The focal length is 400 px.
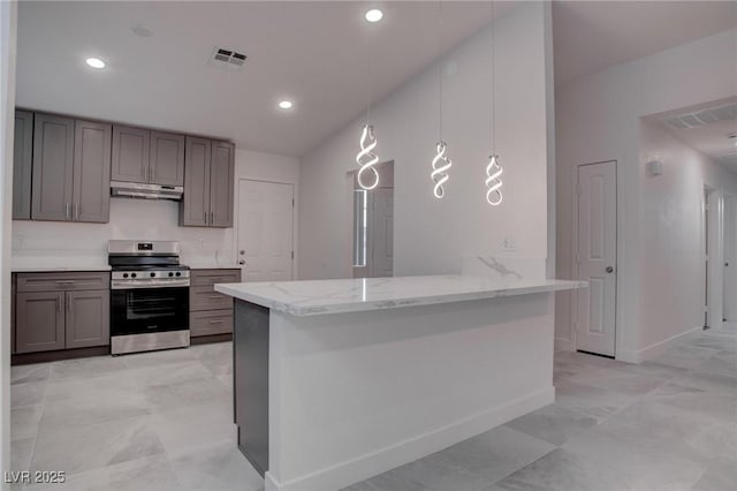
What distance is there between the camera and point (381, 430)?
204 centimetres

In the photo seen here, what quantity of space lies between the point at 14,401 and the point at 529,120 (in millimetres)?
4260

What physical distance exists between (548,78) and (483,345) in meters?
2.06

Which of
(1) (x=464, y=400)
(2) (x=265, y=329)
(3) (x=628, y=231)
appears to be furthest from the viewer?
(3) (x=628, y=231)

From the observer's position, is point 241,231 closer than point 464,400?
No

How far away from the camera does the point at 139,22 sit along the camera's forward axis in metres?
2.94

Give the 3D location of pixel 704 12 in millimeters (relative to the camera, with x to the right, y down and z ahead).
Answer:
(2559, -1778, 3074)

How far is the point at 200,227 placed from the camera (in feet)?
16.7

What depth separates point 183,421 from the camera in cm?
255

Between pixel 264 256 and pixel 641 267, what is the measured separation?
4.46m

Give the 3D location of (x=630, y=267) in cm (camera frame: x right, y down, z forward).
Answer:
(257, 22, 396)

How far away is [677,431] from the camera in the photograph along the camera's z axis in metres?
2.46

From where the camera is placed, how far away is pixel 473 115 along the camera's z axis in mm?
3518

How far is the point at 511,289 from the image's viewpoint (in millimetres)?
2258

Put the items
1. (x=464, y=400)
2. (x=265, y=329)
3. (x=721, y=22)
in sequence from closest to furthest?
(x=265, y=329), (x=464, y=400), (x=721, y=22)

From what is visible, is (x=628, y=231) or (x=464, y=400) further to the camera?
(x=628, y=231)

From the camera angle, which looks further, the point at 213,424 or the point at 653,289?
the point at 653,289

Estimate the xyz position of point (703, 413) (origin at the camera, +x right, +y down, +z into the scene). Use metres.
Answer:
(2.29, 1.15, 2.76)

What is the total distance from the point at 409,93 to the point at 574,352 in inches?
129

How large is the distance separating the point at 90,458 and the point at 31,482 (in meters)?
0.25

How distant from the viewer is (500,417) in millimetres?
2566

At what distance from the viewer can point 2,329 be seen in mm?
868

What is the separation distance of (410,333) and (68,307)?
3565 mm
